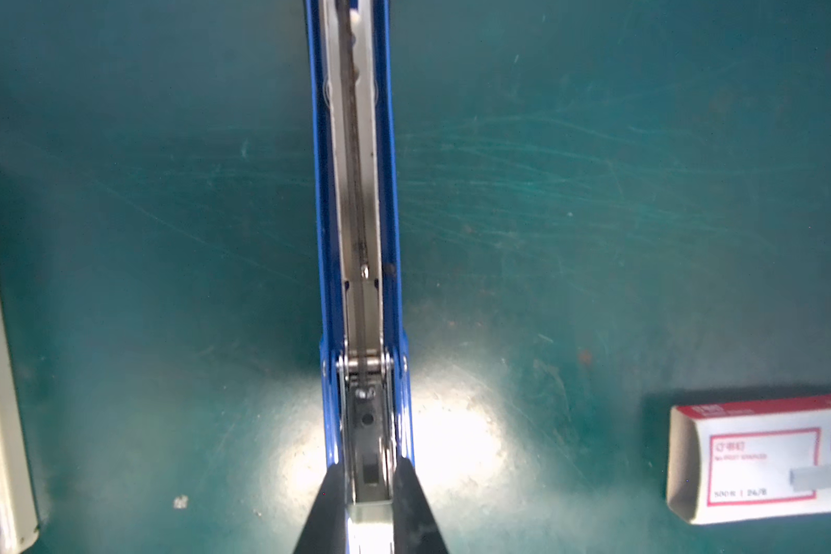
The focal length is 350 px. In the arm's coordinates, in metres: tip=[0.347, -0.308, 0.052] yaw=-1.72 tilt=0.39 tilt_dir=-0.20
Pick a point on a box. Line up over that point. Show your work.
Box: at (766, 457)
Where the gripper would land: (364, 470)
Offset right in the picture ≈ 0.149 m
Offset up in the picture ≈ -0.013 m (measured in the arm's xy plane; from this camera angle, the point appears above the landing spot)
Picture right, in the arm's axes = (cos(yaw), sin(yaw)) = (cos(-1.72), sin(-1.72)) = (-0.149, -0.989)
Picture up, in the arm's axes = (-sin(yaw), cos(yaw)) = (0.989, -0.149)
Move = offset right * picture right + offset up * picture up = 0.149 * (-0.149, -0.989) + (-0.013) * (0.989, -0.149) = (-0.035, -0.145) m
New position = tip + move = (0.347, -0.308) + (-0.035, -0.145) = (0.312, -0.453) m
Length of the move = sqrt((-0.035)^2 + (-0.145)^2) = 0.149 m
Lined up already (within 0.02 m)? 0.149 >= 0.02, so no
